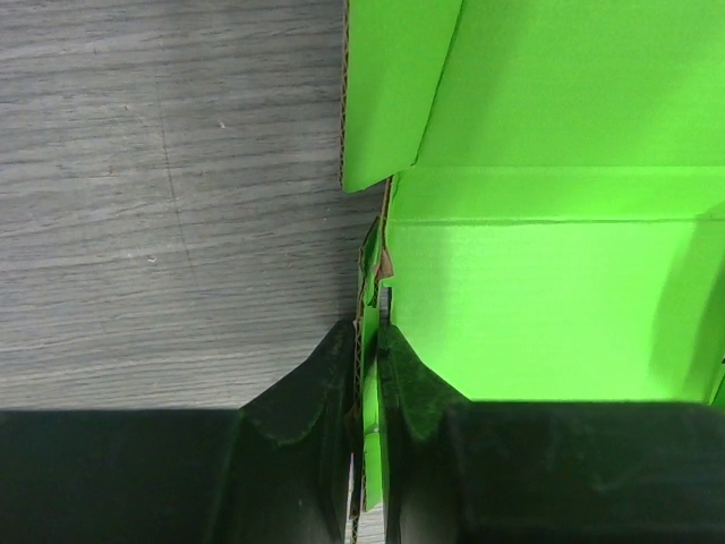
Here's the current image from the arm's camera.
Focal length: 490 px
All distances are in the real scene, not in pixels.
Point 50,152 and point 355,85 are 8.1 centimetres apart.
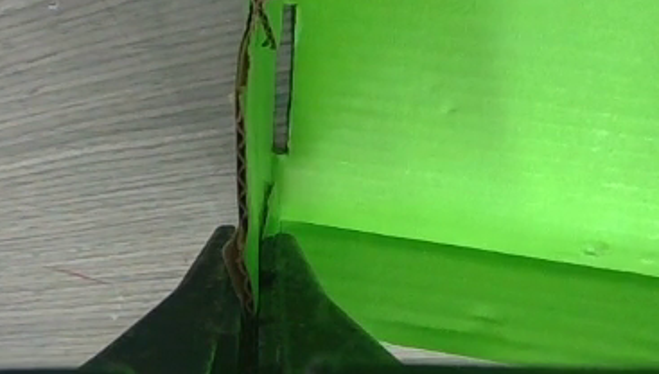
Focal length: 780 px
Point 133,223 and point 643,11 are 11.3 centimetres apart.
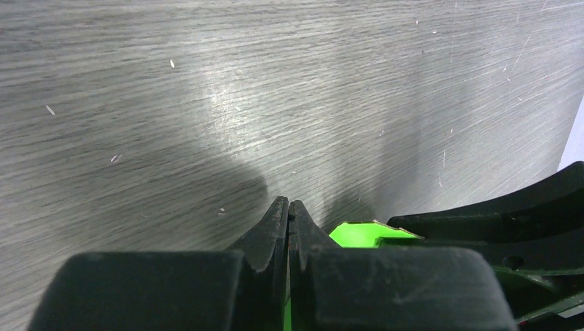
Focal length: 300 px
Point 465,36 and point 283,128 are 16.8 centimetres apart.
